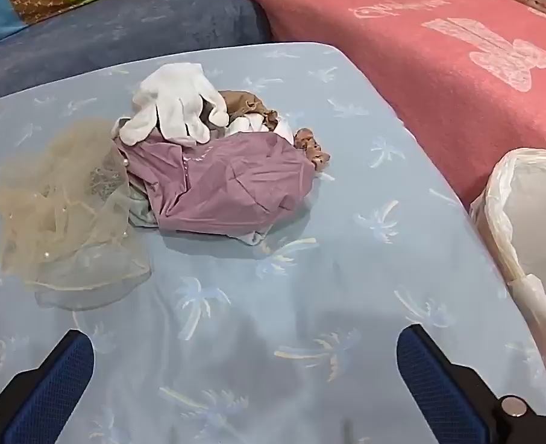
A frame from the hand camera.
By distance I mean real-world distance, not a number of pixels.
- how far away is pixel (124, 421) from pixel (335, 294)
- Just about 17.5 cm.
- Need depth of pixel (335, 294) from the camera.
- Roughly 27.0 cm.
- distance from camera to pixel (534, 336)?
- Somewhere near 24.9 cm.
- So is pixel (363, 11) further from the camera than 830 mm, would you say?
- No.
